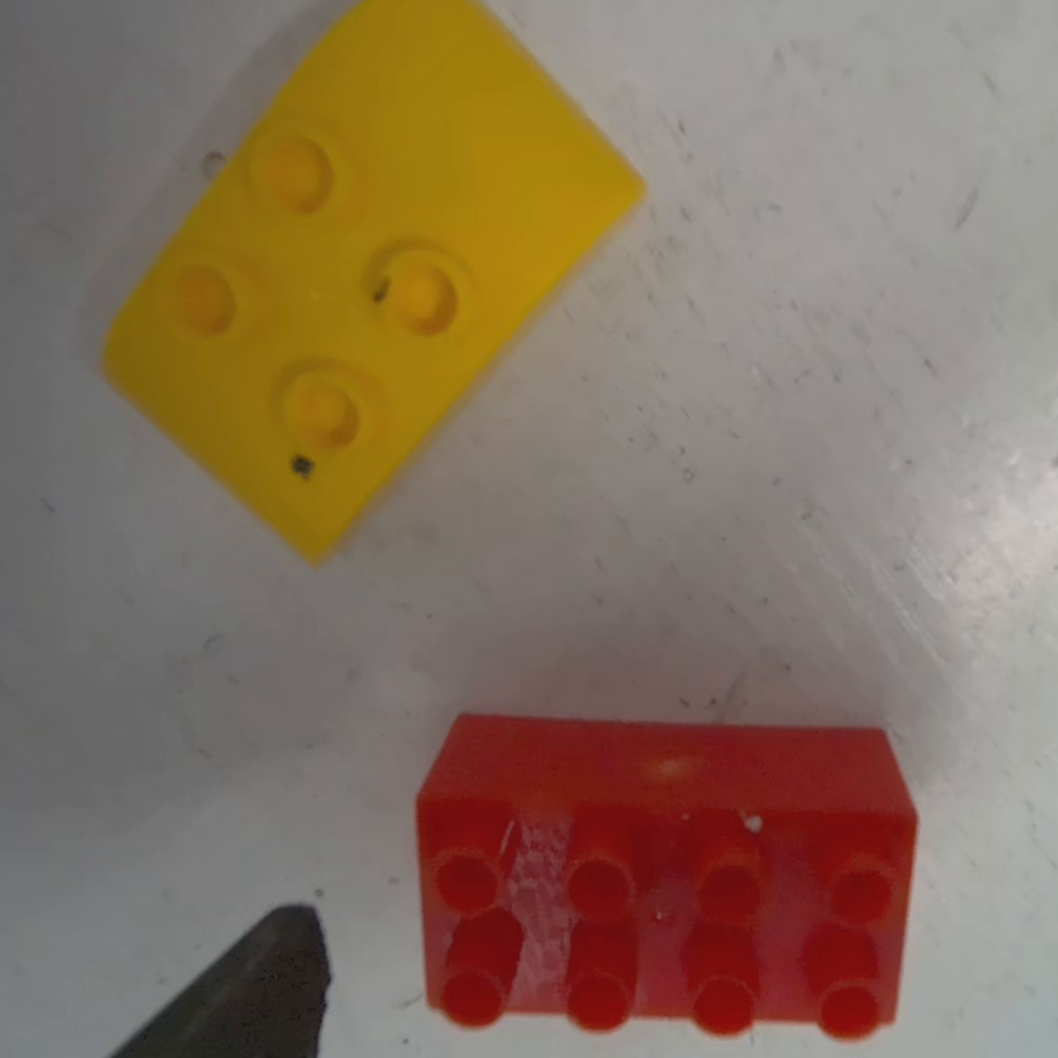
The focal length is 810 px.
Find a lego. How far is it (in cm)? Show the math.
Position in the image: (424, 183)
Opposite edges: (187, 453), (532, 60)
Apparent size = √((532 - 187)² + (453 - 60)²) = 523 px
Real size ≈ 5.7 cm
Depth = focal length · real size / apparent size = 810 · 5.7 / 523 = 8.8 cm
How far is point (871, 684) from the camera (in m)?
0.116
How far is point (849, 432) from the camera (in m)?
0.106
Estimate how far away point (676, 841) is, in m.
0.102
